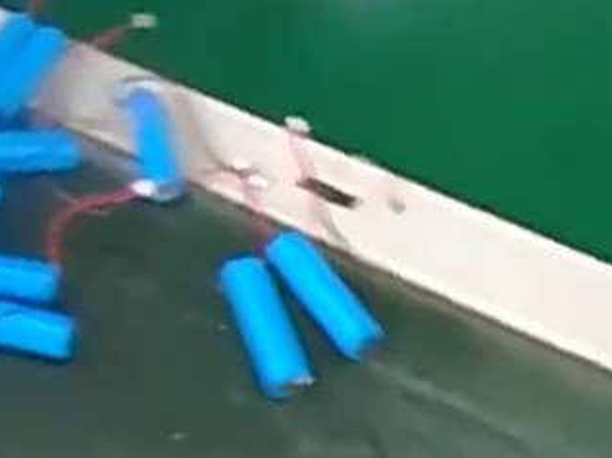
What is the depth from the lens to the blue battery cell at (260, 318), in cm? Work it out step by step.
Edge pixels: (238, 257), (292, 393)
Real span parallel to the image plane: about 5.1 cm
Span in the image = sqrt((292 - 238)^2 + (393 - 257)^2) = 146 px
Focal length: about 1390 px
Distance from the camera = focal length * real span / span in the image = 1390 * 5.1 / 146 = 48.6 cm
